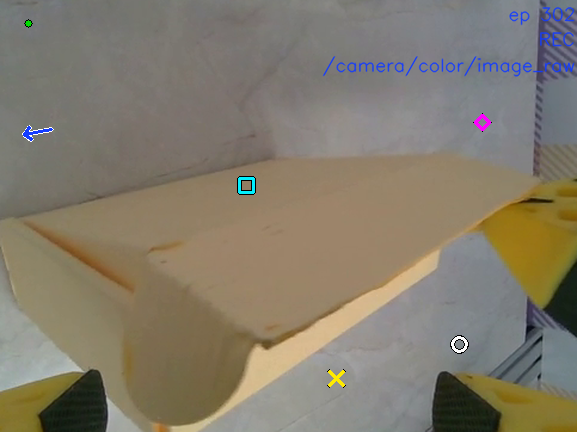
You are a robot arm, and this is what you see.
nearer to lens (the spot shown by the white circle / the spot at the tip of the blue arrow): the spot at the tip of the blue arrow
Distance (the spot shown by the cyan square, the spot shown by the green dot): 106 millimeters
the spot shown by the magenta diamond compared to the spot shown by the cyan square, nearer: the spot shown by the cyan square
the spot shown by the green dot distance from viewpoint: 176 millimeters
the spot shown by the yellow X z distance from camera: 338 millimeters
